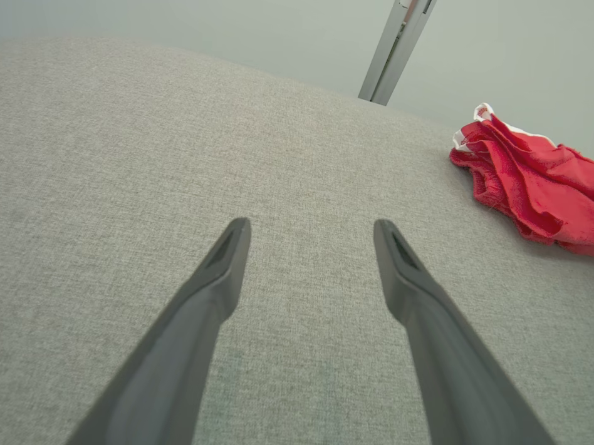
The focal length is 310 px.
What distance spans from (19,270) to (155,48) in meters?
0.322

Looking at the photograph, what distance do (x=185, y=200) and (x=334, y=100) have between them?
25.6cm

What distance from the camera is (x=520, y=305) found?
0.214 meters

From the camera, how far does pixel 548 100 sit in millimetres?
686

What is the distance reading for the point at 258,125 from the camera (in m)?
0.285

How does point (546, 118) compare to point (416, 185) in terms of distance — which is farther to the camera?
point (546, 118)

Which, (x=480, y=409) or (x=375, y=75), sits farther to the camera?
(x=375, y=75)

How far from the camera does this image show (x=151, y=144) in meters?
0.231

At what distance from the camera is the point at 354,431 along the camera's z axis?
147 mm

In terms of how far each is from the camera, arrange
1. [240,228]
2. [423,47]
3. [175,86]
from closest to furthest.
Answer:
[240,228] < [175,86] < [423,47]

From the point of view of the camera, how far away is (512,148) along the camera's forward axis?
265mm

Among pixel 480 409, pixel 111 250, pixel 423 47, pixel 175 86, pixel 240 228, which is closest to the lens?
pixel 480 409

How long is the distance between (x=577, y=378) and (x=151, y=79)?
426 mm

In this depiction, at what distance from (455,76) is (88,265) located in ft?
2.559

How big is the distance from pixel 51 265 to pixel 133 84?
206 millimetres

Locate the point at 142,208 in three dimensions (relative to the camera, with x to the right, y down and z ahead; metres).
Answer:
(-0.096, -0.009, 0.191)

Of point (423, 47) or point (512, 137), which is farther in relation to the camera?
point (423, 47)

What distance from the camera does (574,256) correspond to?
0.879 feet

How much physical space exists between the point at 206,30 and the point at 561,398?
2.591 feet

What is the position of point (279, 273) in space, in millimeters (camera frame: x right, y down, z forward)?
(-10, 30, 185)

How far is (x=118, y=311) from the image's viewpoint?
0.152 metres

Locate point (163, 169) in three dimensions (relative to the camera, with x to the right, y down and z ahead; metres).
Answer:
(-0.094, -0.038, 0.216)

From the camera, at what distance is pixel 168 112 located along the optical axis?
26.5 centimetres
